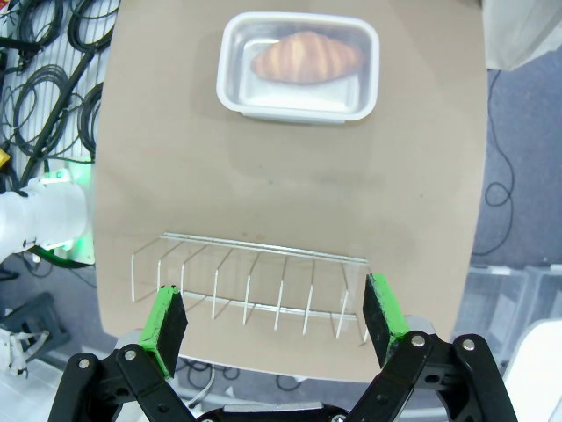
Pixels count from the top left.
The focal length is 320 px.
Operator: How much distance separates the camera from the spot at pixel (232, 39)? [inches] Leave out the unit.
Robot: 14
Operator: How much distance separates the camera from the spot at pixel (74, 352)? [inches] Leave out the unit.
Robot: 62
Operator: How much distance separates the camera from the spot at pixel (68, 83)? [inches] Leave out the unit.
Robot: 22
